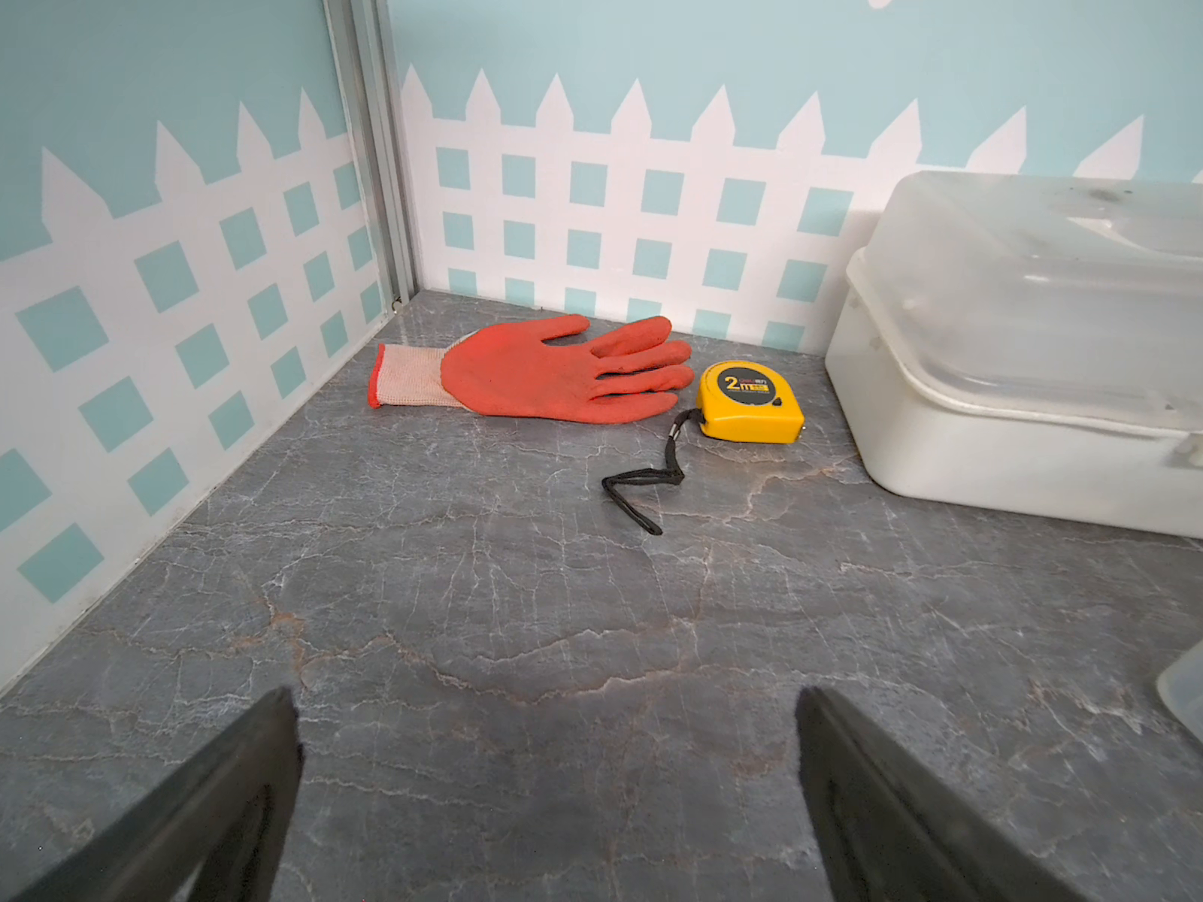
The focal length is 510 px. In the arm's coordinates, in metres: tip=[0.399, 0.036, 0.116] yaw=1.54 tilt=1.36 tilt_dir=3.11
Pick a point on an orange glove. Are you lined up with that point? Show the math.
Orange glove: at (546, 370)
Going straight down, the gripper lands at: (538, 881)
Gap right in the picture ≈ 0.005 m
Gap up in the picture ≈ 0.258 m
Picture right, in the arm's axes = (cos(yaw), sin(yaw)) = (cos(1.54), sin(1.54)) = (0.031, 1.000)
Picture up, in the arm's axes = (-sin(yaw), cos(yaw)) = (-1.000, 0.031)
Move = gap right · picture right + gap up · picture up = 0.005 · (0.031, 1.000) + 0.258 · (-1.000, 0.031) = (-0.258, 0.013) m
Target = tip + move = (0.399, 0.036) + (-0.258, 0.013) = (0.141, 0.049) m
Length of the move = √((-0.258)² + 0.013²) = 0.258 m
Lined up (within 0.02 m)? 0.258 ≥ 0.02, so no
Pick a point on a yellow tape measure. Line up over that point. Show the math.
Yellow tape measure: at (749, 403)
Going straight down, the gripper lands at: (538, 881)
Gap right in the picture ≈ 0.130 m
Gap up in the picture ≈ 0.210 m
Picture right, in the arm's axes = (cos(yaw), sin(yaw)) = (cos(1.54), sin(1.54)) = (0.031, 1.000)
Picture up, in the arm's axes = (-sin(yaw), cos(yaw)) = (-1.000, 0.031)
Move = gap right · picture right + gap up · picture up = 0.130 · (0.031, 1.000) + 0.210 · (-1.000, 0.031) = (-0.206, 0.137) m
Target = tip + move = (0.399, 0.036) + (-0.206, 0.137) = (0.193, 0.173) m
Length of the move = √((-0.206)² + 0.137²) = 0.247 m
Lined up before moving (within 0.02 m)? 0.247 ≥ 0.02, so no
